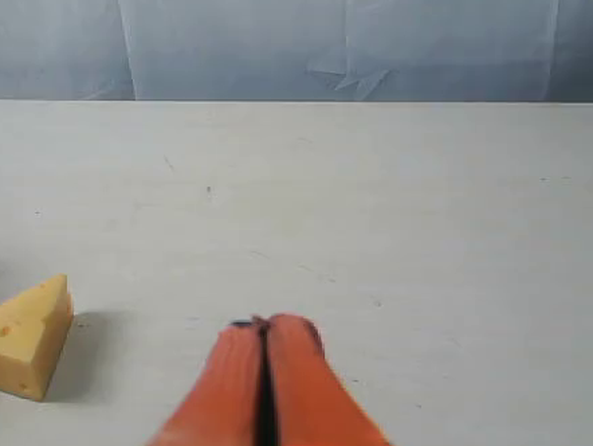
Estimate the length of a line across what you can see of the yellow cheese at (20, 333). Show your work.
Physical size ≈ 5.3 cm
Edges: (5, 303), (48, 388)
Size in pixels = √((48 - 5)² + (388 - 303)²) = 95 px
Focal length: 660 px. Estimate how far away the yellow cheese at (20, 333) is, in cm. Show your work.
Depth = focal length · physical size / size in pixels = 660 · 5.3 / 95 = 36.8 cm
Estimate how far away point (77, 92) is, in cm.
79.7
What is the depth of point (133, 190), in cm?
54.5
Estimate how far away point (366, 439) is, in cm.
7.9
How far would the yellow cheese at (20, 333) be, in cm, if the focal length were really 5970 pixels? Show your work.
Depth = focal length · physical size / size in pixels = 5970 · 5.3 / 95 = 333.1 cm
